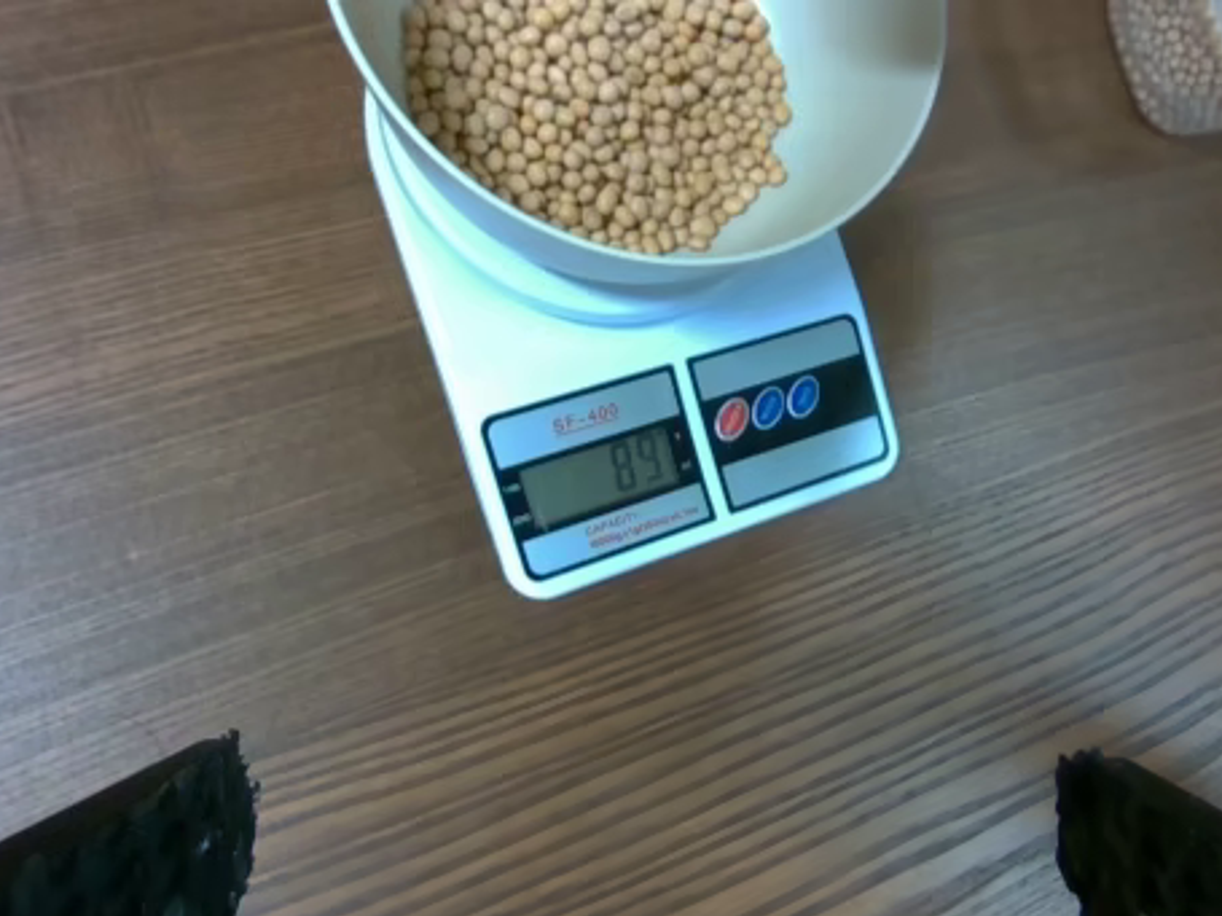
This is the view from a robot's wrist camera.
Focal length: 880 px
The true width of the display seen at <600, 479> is 2 cm.
